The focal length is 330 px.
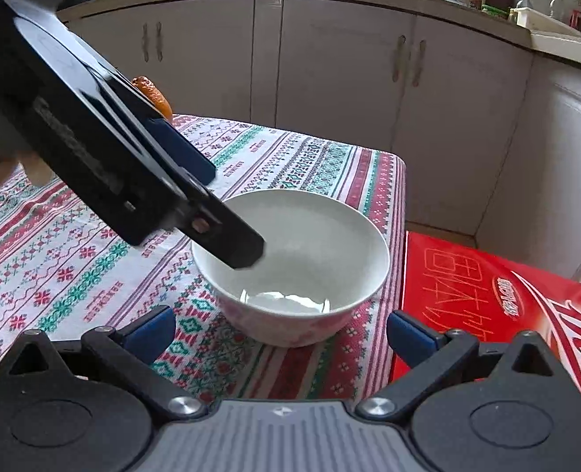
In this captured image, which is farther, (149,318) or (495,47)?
(495,47)

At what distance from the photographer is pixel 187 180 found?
10.8cm

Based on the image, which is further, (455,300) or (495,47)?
(495,47)

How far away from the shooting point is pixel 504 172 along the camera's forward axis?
86.3cm

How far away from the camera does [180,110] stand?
104.7 cm

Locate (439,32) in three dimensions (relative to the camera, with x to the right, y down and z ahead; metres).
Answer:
(0.412, -0.556, 0.705)

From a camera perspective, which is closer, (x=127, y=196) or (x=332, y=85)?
(x=127, y=196)

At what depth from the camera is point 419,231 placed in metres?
1.048

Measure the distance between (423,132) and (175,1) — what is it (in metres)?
0.884

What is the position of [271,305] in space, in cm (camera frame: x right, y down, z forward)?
(-1.2, 4.5, 21.3)

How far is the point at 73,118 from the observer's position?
66mm

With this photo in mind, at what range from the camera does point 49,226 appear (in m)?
0.250

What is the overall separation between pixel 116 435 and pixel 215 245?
8.4 cm

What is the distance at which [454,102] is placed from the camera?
81.3cm

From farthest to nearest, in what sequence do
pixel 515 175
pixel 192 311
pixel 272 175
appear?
pixel 515 175 → pixel 272 175 → pixel 192 311

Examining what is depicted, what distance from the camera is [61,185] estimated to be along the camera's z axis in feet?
1.011

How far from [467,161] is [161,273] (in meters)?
0.973

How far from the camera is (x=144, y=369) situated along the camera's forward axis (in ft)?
0.227

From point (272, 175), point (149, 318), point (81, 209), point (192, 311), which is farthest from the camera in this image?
point (272, 175)

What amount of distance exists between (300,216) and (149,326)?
0.444 ft

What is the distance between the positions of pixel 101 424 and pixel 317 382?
0.141 metres

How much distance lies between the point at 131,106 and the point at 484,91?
95.4 cm

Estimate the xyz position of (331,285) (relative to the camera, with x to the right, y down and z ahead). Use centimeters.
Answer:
(2.6, 3.2, 20.7)
